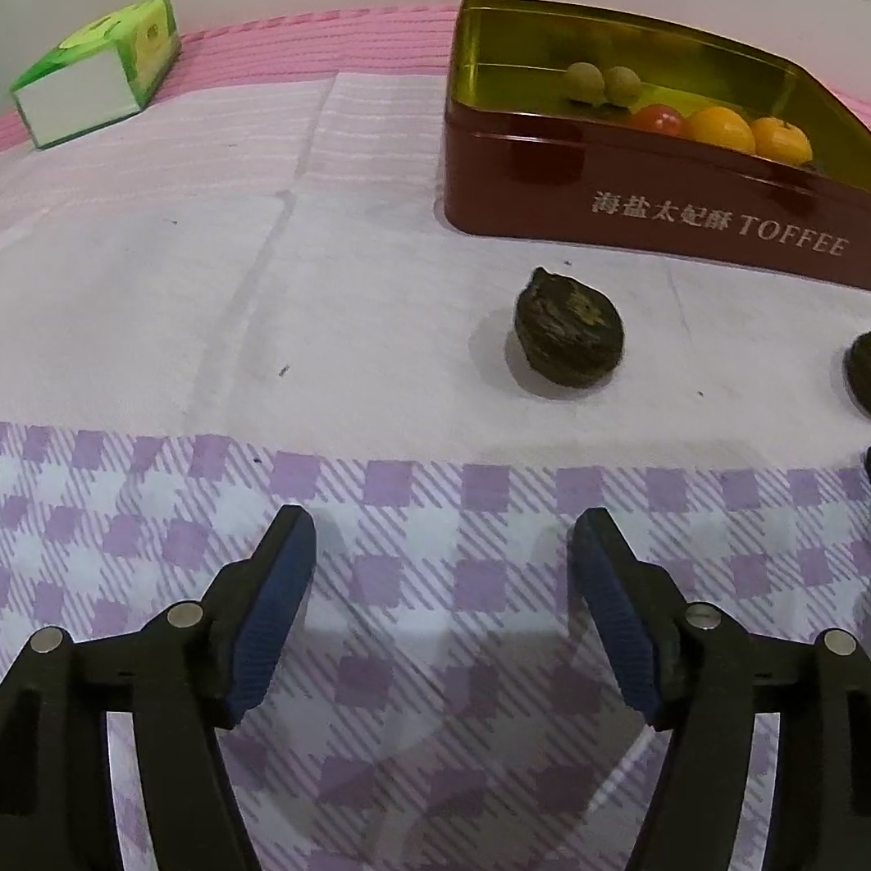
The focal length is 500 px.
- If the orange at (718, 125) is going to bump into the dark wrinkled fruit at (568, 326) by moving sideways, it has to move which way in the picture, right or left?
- Left.
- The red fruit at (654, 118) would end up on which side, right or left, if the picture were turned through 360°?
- Right.
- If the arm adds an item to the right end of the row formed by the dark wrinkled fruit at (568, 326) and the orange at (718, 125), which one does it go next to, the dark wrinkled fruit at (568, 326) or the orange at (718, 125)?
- The orange.
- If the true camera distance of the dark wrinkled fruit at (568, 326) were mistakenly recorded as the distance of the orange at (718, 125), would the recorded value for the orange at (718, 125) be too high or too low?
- Too low.
